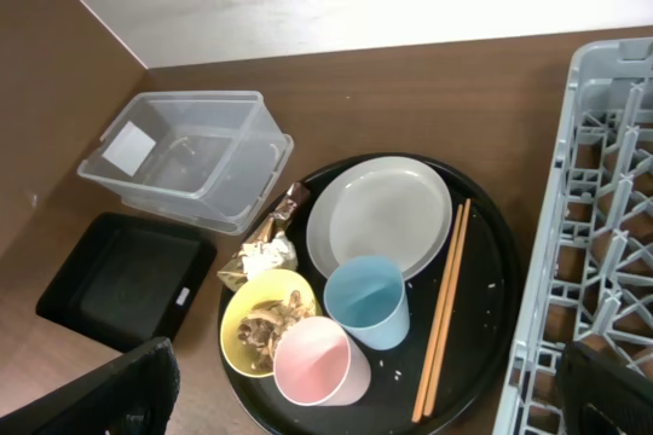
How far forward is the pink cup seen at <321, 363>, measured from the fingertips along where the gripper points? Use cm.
22.7 cm
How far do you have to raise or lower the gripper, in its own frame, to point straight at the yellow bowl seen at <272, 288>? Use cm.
down by 20.1 cm
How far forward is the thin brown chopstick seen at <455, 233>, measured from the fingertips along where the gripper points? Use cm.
32.9 cm
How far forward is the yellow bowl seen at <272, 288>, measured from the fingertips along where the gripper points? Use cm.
31.7 cm
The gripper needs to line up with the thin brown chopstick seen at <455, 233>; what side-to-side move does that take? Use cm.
right by 10.4 cm
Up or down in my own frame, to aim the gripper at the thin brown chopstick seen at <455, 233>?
down
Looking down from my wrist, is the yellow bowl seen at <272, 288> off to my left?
yes
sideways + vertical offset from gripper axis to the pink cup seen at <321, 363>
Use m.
left by 0.043 m; down by 0.229 m
